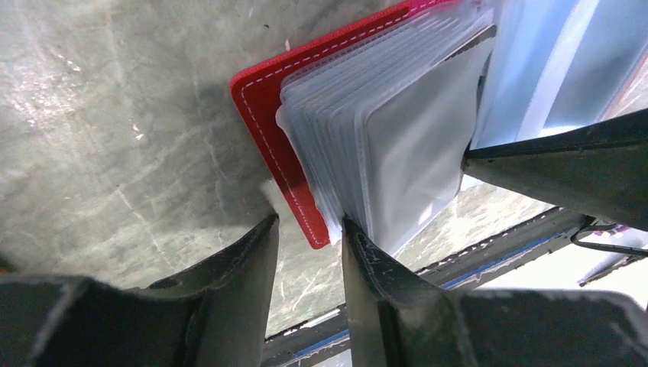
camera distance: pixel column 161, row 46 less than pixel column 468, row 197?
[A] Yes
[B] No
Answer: A
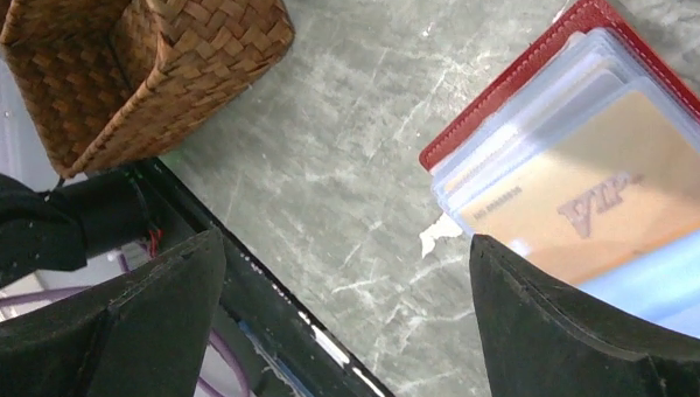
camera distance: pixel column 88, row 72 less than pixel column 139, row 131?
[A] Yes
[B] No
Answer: B
